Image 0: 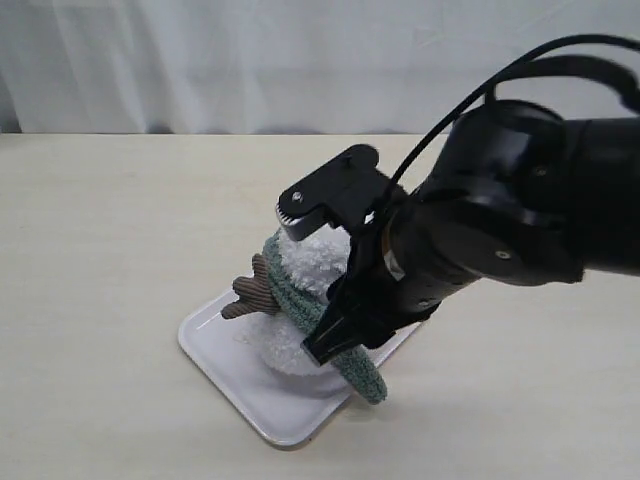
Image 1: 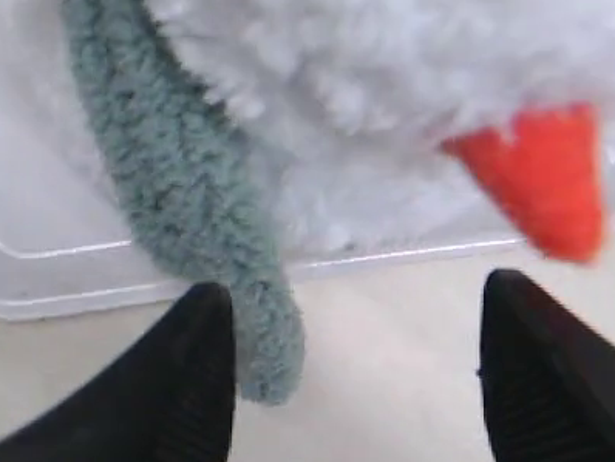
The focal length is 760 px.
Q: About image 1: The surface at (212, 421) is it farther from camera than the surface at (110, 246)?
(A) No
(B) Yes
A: A
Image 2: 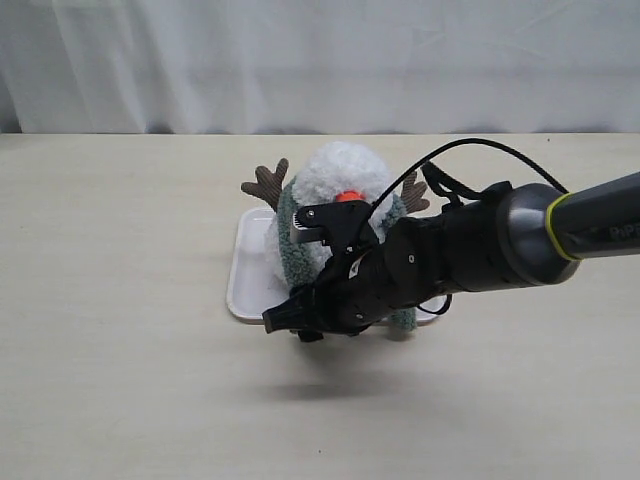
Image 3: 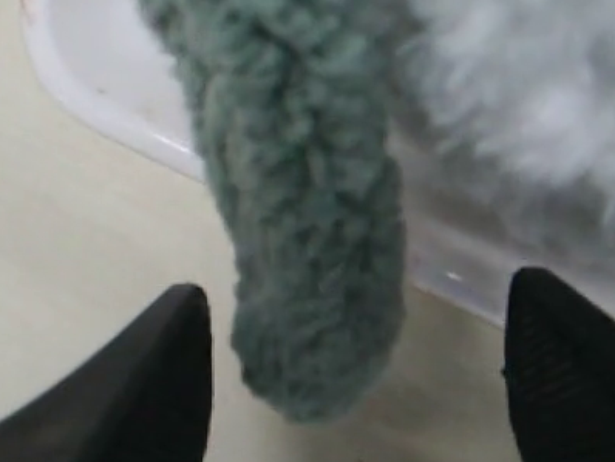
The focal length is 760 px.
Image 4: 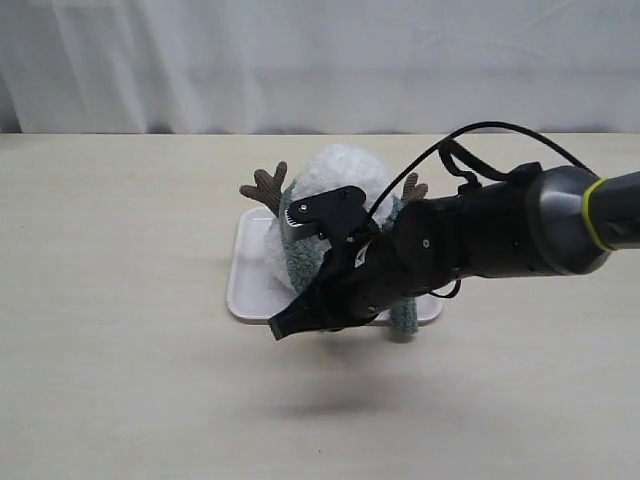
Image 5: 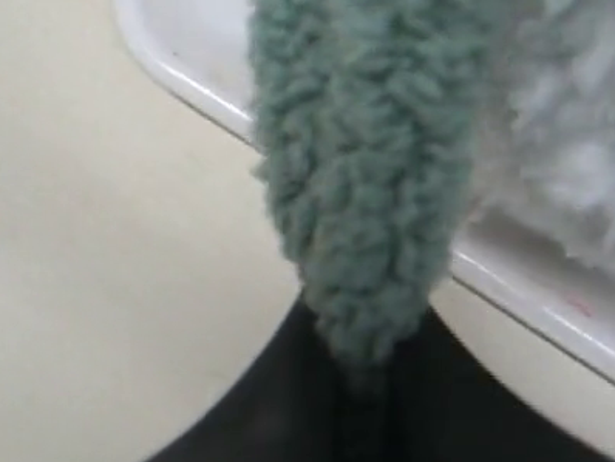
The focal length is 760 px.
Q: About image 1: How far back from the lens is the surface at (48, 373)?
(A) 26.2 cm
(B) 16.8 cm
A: A
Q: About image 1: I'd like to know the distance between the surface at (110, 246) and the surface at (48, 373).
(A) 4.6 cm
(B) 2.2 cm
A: A
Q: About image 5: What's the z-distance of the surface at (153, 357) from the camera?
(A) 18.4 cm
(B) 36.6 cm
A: A
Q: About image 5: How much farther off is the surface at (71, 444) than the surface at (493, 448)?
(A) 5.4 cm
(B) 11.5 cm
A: B
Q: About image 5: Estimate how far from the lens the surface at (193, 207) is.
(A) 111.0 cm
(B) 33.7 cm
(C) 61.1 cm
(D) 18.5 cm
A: D
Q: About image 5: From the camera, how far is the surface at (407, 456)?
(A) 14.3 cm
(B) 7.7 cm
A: B
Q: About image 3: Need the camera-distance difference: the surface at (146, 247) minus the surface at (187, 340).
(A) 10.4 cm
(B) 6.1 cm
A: B
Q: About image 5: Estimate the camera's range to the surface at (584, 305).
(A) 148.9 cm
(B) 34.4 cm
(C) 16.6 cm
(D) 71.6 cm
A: C
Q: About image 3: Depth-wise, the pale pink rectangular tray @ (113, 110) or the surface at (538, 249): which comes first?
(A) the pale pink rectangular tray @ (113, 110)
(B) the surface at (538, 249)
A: B
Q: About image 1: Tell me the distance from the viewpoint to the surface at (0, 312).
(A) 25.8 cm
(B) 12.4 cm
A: A
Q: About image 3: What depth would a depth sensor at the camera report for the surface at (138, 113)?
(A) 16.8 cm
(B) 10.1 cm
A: A
